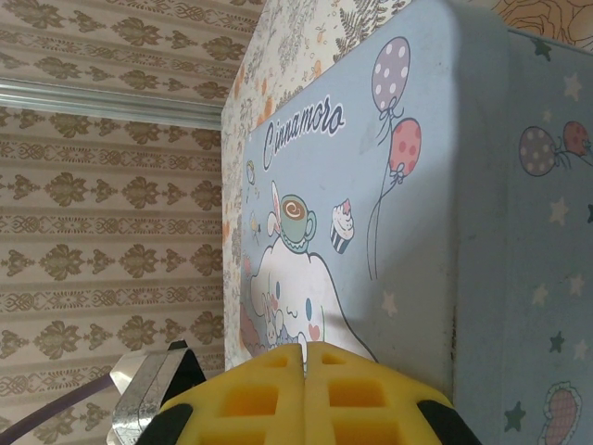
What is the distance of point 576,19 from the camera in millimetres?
118

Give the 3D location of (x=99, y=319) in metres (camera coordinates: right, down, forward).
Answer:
(-0.382, 0.186, 0.687)

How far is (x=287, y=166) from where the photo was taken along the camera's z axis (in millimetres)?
155

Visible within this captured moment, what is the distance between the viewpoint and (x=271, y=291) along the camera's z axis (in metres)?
0.17

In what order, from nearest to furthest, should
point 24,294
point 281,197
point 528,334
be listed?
point 528,334
point 281,197
point 24,294

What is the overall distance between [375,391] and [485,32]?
0.08 m

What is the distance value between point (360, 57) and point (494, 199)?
56 mm

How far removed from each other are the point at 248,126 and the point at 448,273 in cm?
49.2

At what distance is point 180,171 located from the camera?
2.585ft

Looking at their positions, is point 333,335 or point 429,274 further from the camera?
point 333,335

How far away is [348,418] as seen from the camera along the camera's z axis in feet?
0.19

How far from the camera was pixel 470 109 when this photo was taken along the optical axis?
7.3cm

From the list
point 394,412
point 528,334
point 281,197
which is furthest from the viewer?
point 281,197

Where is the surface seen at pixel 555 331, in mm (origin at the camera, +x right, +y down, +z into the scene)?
(67, 29, 93)

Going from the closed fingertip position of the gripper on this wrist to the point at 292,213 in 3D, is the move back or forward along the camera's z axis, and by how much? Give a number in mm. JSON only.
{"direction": "forward", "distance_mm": 57}

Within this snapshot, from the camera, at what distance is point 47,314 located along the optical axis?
65.8 centimetres

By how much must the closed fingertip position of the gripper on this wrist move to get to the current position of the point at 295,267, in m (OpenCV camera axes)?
(-0.003, -0.017, 0.053)

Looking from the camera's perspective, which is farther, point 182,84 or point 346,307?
point 182,84

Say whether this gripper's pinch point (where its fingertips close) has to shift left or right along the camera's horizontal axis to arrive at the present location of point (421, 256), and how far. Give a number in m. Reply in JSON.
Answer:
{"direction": "right", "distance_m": 0.025}

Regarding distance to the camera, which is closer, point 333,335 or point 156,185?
point 333,335

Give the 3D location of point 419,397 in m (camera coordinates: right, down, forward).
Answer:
(0.021, 0.031, 0.064)

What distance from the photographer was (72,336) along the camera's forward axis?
0.67 meters

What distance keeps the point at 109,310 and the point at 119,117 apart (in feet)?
1.30

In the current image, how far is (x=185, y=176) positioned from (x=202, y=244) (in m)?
0.15

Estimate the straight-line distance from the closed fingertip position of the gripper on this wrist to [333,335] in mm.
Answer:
24

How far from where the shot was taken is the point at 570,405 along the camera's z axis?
0.317ft

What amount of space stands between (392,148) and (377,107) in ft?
0.05
